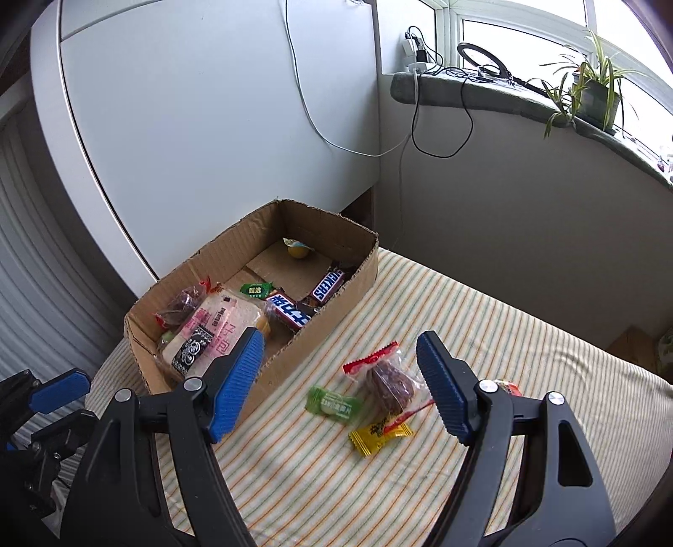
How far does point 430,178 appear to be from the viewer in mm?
605

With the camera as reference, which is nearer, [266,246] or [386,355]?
[386,355]

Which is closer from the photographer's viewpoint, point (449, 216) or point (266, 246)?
point (266, 246)

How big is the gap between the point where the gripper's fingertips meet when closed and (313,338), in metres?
0.102

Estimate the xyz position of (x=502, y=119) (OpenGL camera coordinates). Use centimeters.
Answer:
(35.0, 31.0, -40.3)

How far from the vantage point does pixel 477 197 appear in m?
0.551

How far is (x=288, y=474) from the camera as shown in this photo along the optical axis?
0.159m

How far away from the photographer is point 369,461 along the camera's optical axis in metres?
0.166

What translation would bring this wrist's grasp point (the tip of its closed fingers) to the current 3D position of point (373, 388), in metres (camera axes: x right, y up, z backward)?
(0.029, -0.065, -0.068)

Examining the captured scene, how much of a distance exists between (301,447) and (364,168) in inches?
24.42

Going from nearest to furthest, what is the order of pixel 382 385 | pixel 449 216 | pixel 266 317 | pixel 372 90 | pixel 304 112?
pixel 382 385, pixel 266 317, pixel 304 112, pixel 372 90, pixel 449 216

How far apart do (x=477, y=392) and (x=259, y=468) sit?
0.197 meters

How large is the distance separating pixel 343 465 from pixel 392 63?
0.789 m

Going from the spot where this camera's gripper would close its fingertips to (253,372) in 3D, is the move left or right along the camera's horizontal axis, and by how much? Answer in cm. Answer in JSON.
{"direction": "left", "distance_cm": 3.6}

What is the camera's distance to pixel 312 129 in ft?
1.441

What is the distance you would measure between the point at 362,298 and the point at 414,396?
0.128 meters

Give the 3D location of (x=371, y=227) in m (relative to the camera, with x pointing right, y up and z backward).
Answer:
(0.110, 0.128, -0.847)

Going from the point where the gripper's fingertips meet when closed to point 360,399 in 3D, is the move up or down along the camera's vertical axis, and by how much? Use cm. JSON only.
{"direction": "down", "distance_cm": 8.1}

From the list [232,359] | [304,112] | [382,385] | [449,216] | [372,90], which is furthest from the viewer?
[449,216]

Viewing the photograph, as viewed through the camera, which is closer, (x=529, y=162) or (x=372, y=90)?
(x=529, y=162)

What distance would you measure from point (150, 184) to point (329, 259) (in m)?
0.252

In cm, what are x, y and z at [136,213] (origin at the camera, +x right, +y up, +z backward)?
(-24.9, 6.4, -24.3)

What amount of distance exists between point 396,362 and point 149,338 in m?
0.276

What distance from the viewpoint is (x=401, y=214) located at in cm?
73.6

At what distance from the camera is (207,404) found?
65 mm

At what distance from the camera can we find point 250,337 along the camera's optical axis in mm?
104

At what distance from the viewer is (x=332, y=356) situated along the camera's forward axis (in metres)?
0.240
